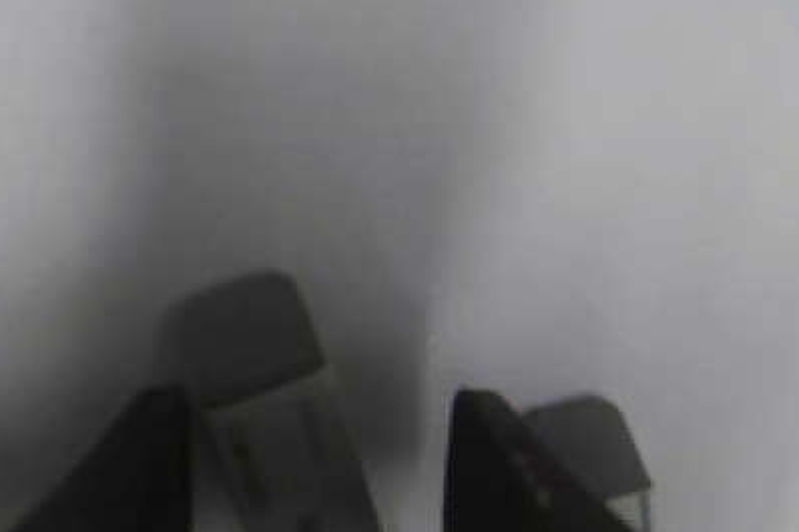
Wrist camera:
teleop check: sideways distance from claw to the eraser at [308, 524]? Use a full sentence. The lateral offset of the eraser at [308, 524] from the gripper fingertips is 0.1 cm left.
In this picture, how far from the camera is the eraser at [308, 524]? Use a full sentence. From the viewpoint of this photo, the eraser at [308, 524] is 11.9 cm away.
